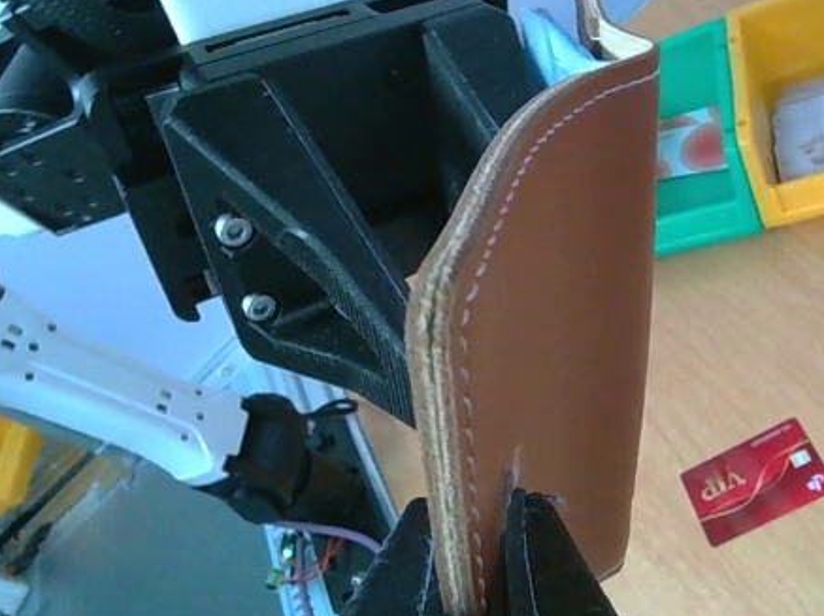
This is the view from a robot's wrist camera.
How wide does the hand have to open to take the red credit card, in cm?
It's about 5.0 centimetres across.
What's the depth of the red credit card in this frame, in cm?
Estimated at 46.7 centimetres.
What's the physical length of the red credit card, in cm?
8.3 centimetres, roughly.
